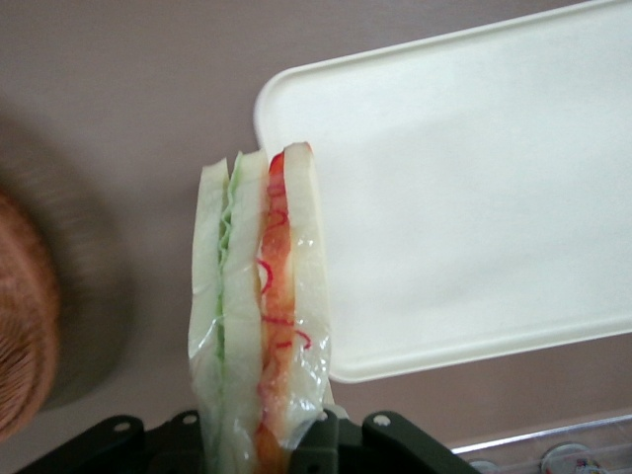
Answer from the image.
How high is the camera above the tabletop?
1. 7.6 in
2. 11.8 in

2

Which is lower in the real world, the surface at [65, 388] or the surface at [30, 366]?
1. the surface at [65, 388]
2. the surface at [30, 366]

1

